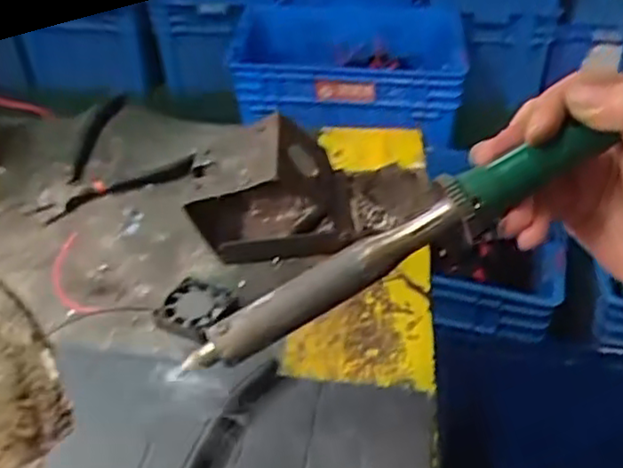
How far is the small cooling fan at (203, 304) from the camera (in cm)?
43.8
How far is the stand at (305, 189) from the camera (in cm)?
48.5
